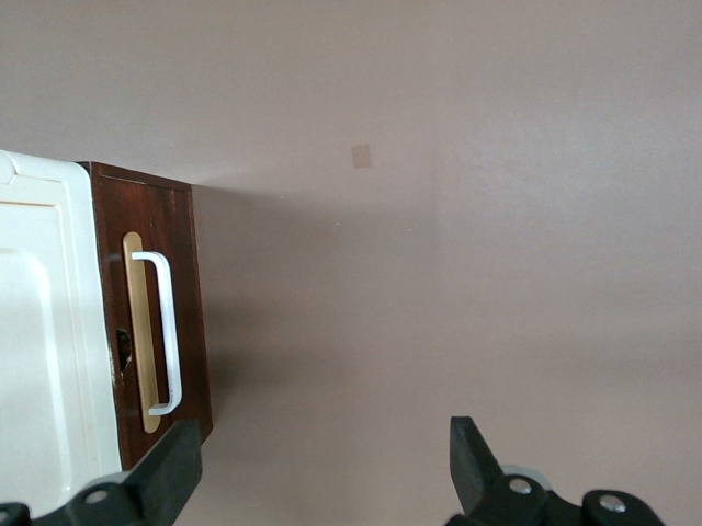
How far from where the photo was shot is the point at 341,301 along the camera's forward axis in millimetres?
566

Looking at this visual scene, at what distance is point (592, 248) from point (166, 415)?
556mm

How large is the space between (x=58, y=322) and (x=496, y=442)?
1.748 ft

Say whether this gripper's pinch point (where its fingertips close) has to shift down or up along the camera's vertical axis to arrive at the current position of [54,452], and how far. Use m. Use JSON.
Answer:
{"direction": "down", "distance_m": 0.085}

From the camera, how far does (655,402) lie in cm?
56.5

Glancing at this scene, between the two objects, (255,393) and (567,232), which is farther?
(255,393)

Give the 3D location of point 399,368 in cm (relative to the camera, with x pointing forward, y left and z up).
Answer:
(57.5, -6.2, -13.5)

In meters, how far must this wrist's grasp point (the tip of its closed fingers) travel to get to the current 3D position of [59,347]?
0.269

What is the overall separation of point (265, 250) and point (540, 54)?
421 millimetres

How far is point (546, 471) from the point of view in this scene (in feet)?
1.918

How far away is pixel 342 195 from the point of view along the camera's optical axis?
1.801ft

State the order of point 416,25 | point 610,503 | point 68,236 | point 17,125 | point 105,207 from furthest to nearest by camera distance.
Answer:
point 17,125, point 416,25, point 105,207, point 68,236, point 610,503

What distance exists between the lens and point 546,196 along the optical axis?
0.538 m

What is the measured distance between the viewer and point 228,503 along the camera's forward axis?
0.612 meters

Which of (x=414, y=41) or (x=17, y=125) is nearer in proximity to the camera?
(x=414, y=41)

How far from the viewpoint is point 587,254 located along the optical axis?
546 mm

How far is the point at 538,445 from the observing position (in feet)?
1.904

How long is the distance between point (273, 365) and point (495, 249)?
0.334m

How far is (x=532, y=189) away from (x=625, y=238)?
0.136 m

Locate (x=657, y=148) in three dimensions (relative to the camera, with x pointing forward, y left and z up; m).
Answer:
(0.525, -0.377, 0.150)

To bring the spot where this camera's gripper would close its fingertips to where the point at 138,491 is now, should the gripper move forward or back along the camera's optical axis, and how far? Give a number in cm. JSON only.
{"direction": "back", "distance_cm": 5.3}

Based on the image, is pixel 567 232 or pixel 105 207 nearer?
pixel 105 207

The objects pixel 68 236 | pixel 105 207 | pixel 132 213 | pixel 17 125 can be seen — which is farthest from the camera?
pixel 17 125

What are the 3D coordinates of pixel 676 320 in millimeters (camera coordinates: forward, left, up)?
(551, -420, -67)

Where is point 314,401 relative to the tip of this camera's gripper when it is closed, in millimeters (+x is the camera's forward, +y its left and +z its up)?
(423, 43, -131)

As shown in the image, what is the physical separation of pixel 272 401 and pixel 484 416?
0.291 m

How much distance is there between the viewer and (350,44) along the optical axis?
1.725 feet
